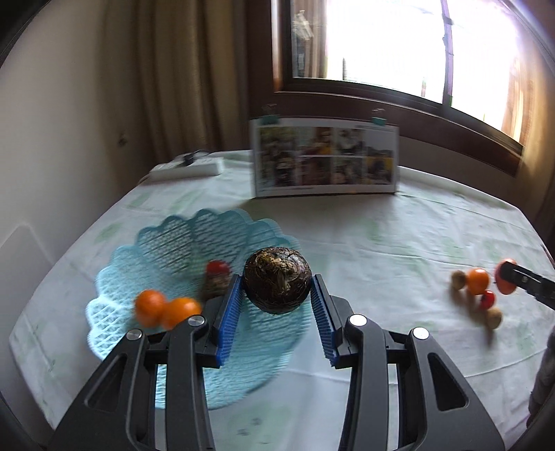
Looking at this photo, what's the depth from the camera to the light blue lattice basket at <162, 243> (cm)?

Roughly 23.5cm.

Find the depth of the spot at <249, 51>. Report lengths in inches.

Depth: 23.3in.

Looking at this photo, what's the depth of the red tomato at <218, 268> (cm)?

Around 21.9cm.

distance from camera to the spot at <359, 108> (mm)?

That's 636mm.

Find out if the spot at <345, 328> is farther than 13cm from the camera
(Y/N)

N.

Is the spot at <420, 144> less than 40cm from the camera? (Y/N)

N.

